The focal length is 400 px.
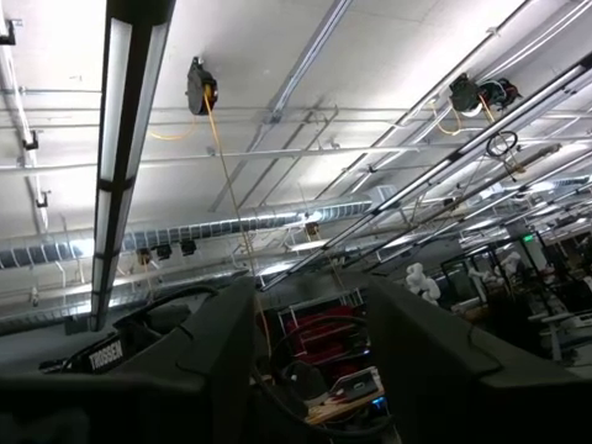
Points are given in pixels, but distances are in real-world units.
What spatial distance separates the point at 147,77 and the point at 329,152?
2.598m

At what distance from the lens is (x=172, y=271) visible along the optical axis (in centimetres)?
467.5

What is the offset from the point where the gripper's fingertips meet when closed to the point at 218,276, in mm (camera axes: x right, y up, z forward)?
(-984, -675, 4872)

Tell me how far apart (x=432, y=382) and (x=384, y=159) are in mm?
4639

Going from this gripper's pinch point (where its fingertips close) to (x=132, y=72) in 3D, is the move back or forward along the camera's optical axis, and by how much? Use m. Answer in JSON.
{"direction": "forward", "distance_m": 1.229}

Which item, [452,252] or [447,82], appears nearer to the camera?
[447,82]

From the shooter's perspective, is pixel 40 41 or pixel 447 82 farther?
pixel 447 82

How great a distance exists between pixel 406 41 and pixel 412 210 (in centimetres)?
303.6

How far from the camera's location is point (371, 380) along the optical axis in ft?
8.729

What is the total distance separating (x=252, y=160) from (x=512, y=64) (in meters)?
2.436

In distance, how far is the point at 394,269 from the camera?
18.430 ft

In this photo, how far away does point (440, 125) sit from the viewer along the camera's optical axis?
4.162m

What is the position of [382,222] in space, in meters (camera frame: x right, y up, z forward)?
(1.191, -0.011, 5.604)

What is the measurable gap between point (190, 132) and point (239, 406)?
3086 millimetres

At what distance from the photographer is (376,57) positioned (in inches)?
116.09

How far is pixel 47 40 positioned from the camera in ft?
6.359

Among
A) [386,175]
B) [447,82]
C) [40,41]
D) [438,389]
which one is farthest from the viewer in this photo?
[386,175]

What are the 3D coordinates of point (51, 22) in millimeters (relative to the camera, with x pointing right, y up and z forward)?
(-1204, 979, 1869)

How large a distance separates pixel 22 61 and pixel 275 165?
7.451 ft

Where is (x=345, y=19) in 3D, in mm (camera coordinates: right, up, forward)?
(308, 1267, 2508)

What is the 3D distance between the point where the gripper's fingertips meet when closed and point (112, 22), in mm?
1376

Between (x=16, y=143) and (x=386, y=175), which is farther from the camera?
(x=386, y=175)

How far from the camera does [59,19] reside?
186.6cm

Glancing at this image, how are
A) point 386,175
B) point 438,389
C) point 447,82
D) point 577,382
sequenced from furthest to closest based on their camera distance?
1. point 386,175
2. point 447,82
3. point 438,389
4. point 577,382

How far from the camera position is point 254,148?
3457mm

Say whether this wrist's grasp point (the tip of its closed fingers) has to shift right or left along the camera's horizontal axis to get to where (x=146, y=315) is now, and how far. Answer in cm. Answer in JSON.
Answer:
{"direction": "left", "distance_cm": 17.1}

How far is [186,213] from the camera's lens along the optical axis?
13.412ft
